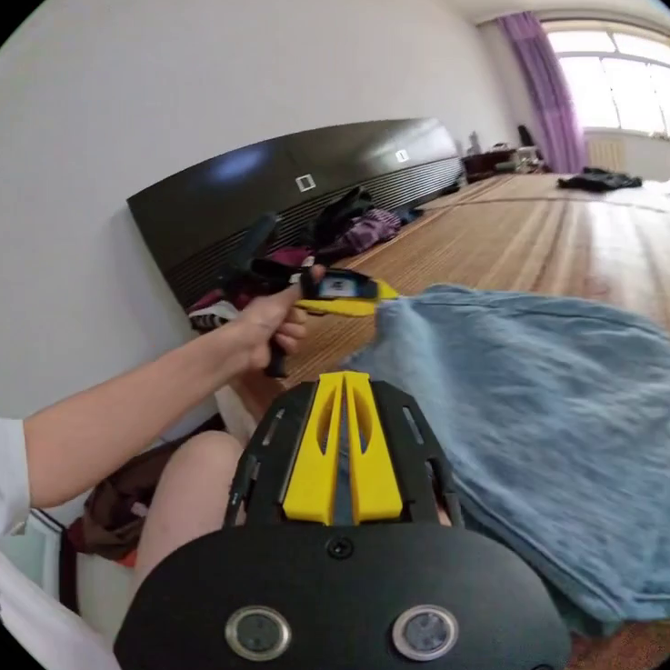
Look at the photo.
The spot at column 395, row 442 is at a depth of 8 cm.
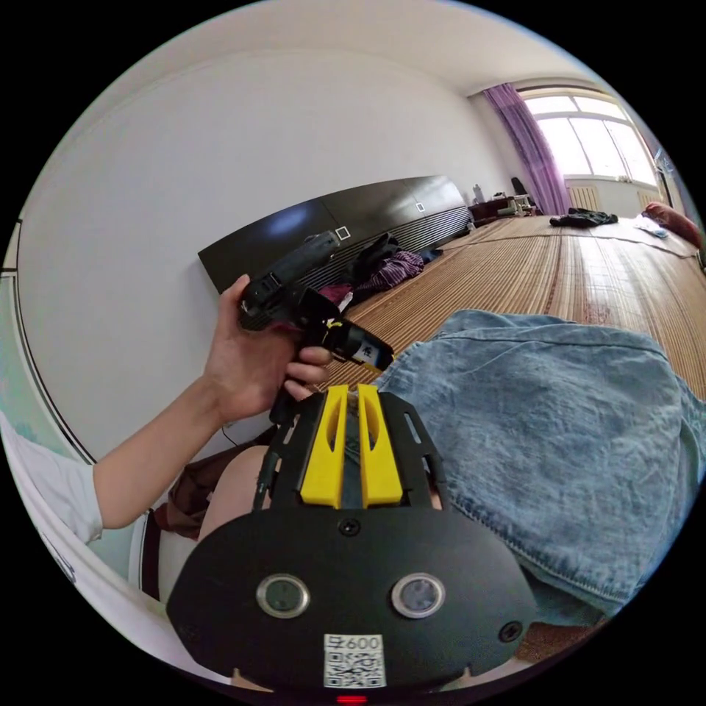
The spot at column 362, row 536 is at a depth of 4 cm.
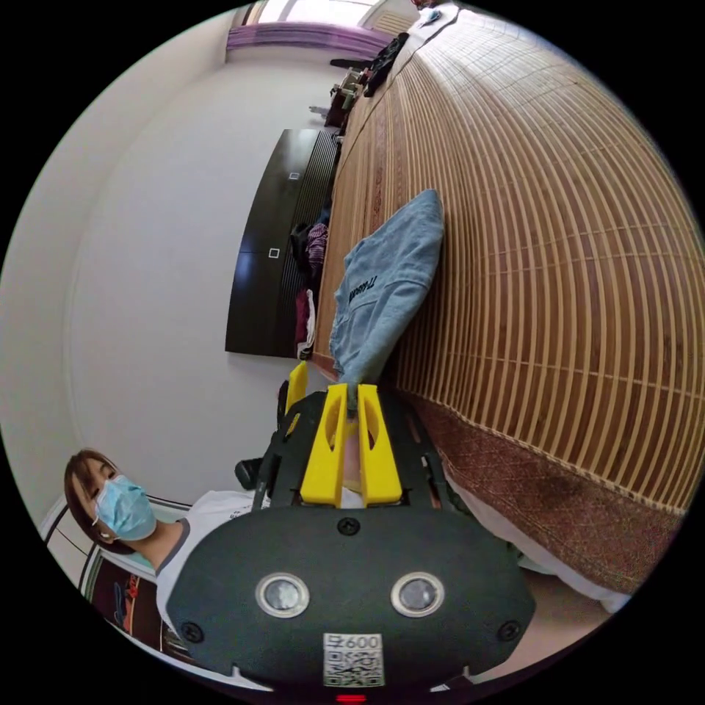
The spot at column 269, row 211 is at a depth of 114 cm.
